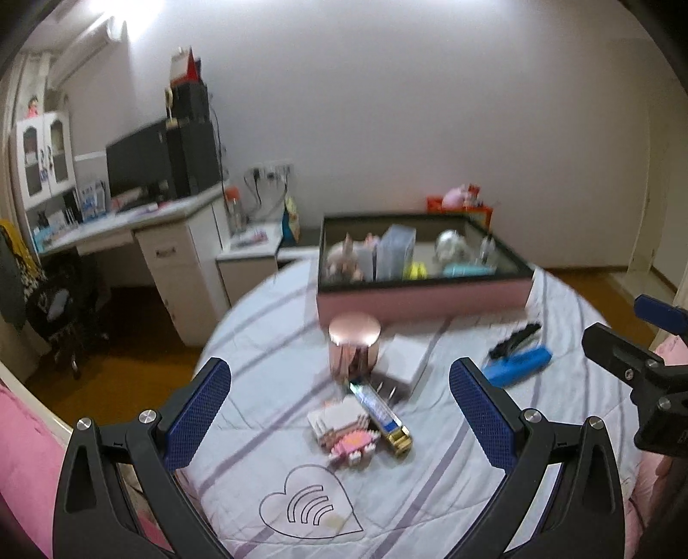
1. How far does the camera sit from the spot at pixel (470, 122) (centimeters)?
114
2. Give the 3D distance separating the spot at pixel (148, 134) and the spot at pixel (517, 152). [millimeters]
2120
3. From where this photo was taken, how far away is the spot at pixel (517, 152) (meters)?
1.20
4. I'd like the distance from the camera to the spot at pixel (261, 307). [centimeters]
33
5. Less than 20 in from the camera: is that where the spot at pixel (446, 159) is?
no
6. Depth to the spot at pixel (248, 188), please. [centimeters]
133
